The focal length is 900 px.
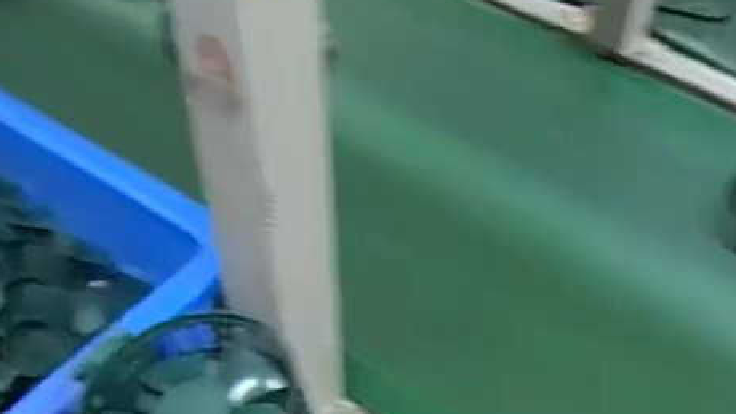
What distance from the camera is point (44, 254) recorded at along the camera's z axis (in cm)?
52.3

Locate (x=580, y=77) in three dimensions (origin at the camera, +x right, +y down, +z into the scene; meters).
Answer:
(0.166, -0.100, 0.701)

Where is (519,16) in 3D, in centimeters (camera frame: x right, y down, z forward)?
(12.6, -15.6, 74.7)

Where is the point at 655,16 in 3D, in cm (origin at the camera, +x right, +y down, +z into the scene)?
(24.1, -15.8, 75.1)

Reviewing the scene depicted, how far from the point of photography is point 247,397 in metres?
0.376

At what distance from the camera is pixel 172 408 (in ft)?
1.228

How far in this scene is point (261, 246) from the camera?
14.95 inches

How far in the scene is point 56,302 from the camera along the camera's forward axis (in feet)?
1.633

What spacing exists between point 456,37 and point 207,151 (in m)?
0.382

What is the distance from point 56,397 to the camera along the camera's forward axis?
1.330 ft

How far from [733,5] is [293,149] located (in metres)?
0.609

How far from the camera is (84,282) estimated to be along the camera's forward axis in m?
0.547

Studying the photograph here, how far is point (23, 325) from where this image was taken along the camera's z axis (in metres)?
0.484

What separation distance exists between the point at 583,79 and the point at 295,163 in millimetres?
398

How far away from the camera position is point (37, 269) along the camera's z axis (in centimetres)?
51.8
